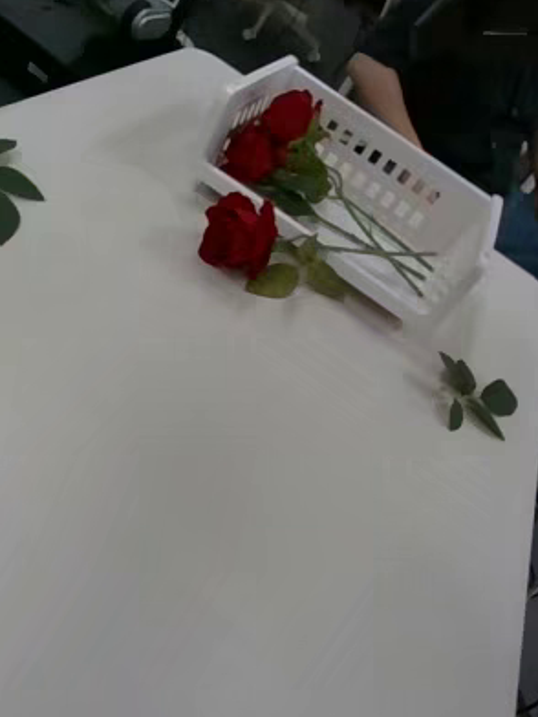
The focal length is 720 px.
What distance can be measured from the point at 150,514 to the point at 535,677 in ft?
5.161

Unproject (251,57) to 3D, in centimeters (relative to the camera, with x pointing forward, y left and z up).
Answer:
(351.4, 8.7, 149.6)

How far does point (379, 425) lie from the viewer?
0.729 meters

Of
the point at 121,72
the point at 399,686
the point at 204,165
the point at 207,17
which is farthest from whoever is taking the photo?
the point at 207,17

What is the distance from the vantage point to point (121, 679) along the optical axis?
43.4cm

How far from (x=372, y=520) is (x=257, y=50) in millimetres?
3437

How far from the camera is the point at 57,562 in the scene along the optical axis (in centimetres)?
46.2

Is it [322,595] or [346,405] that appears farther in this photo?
[346,405]

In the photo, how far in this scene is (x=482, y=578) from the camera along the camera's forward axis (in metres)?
0.650

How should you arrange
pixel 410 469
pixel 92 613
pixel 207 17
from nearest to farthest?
1. pixel 92 613
2. pixel 410 469
3. pixel 207 17

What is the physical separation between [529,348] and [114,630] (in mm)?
742

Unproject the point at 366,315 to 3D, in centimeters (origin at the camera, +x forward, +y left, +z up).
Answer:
(85.5, -11.4, 5.1)

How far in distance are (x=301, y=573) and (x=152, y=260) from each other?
0.348 meters

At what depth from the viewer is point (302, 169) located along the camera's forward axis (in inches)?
35.09

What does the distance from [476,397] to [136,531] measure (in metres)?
0.475

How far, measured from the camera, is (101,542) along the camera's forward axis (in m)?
0.488

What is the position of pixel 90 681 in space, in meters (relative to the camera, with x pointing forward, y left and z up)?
(0.423, 0.106, -0.192)

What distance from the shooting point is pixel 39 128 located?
2.599 ft

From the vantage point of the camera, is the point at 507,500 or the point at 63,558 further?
the point at 507,500

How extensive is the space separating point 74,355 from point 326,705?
1.065 ft

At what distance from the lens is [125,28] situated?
2.305m

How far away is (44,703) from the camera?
0.403 meters
